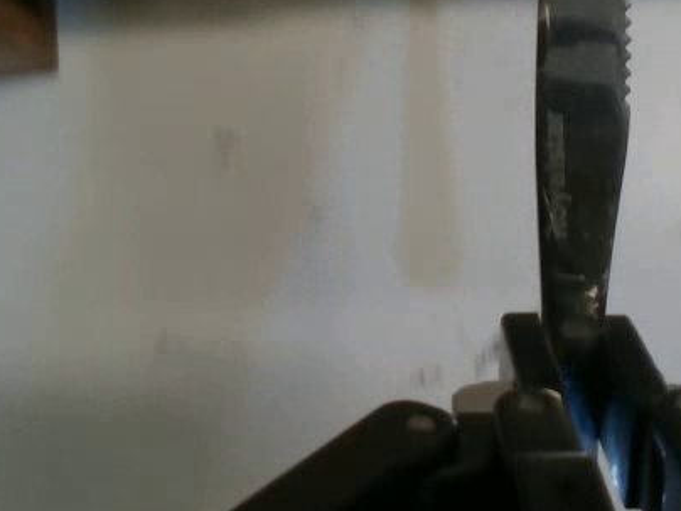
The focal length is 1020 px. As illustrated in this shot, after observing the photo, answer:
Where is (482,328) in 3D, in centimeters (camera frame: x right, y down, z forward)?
(5.2, 2.7, 37.2)

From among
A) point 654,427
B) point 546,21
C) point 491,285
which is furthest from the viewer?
point 491,285

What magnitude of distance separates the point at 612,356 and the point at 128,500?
25.2 cm

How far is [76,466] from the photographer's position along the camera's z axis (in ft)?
1.227

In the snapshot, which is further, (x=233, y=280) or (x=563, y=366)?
(x=233, y=280)

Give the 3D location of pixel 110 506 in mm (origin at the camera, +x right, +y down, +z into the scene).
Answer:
(-81, 89, 374)

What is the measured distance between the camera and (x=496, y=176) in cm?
37.3

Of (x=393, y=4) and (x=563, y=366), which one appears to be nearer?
(x=563, y=366)

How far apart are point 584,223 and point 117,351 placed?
0.240 metres

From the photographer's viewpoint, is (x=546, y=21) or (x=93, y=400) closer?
(x=546, y=21)

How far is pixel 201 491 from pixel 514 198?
0.509ft

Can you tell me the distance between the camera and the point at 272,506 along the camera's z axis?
117mm

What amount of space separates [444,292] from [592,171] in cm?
20.7

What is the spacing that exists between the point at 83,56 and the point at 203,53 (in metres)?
0.044

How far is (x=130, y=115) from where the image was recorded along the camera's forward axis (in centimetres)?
37.6

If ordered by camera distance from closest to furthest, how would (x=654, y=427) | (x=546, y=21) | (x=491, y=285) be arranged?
(x=654, y=427)
(x=546, y=21)
(x=491, y=285)

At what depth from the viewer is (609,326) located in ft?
0.578

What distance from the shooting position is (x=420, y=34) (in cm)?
37.5

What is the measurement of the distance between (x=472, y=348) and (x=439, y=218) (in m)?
0.049

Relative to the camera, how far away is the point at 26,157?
376 millimetres

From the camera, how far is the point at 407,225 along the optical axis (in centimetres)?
37.3

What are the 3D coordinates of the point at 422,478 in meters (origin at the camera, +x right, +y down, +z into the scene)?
(0.010, 0.028, 0.130)

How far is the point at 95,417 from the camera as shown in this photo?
374mm
